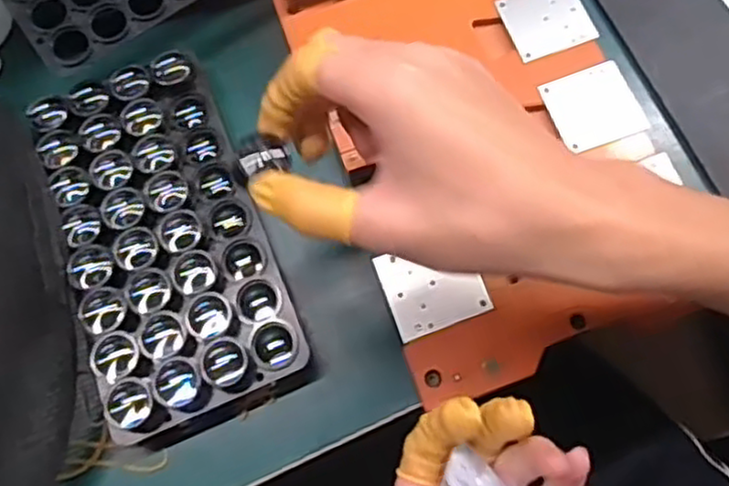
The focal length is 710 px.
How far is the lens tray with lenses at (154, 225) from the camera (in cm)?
37.7
